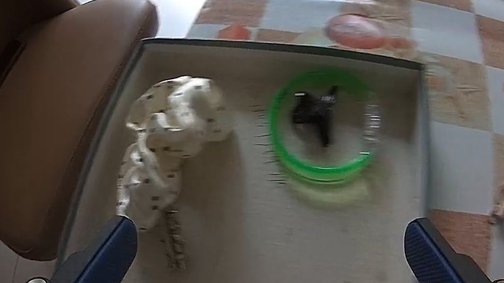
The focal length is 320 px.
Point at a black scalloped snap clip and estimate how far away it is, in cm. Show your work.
Position in the image: (312, 110)
Edges: (292, 112), (332, 117)
Size in the image = √((332 - 292)² + (117 - 112)²) = 40 px
True size ≈ 2.6 cm
Distance = focal length · true size / size in the image = 320 · 2.6 / 40 = 20.8 cm
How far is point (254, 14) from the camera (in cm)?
27.4
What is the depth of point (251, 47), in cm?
21.6
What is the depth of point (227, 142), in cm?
21.6
